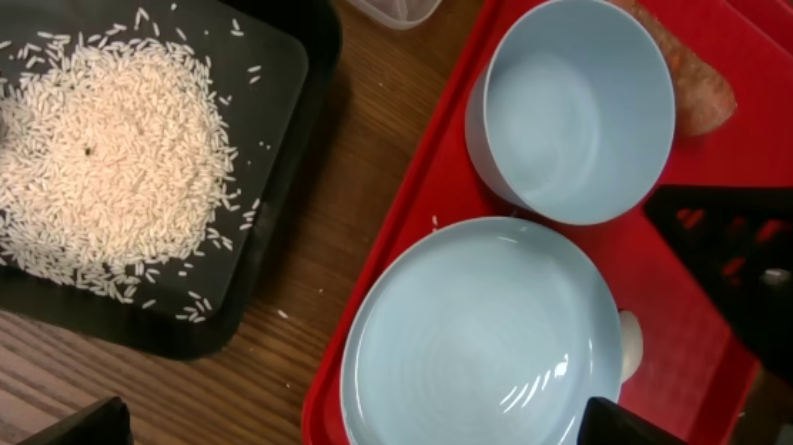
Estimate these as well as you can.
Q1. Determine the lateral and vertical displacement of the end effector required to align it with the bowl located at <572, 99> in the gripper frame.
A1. Right 13.5 cm; up 3.4 cm

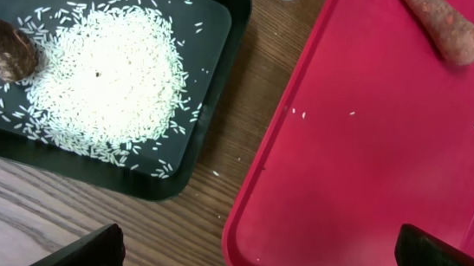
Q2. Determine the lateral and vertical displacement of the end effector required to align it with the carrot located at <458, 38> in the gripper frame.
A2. Right 19.9 cm; up 4.0 cm

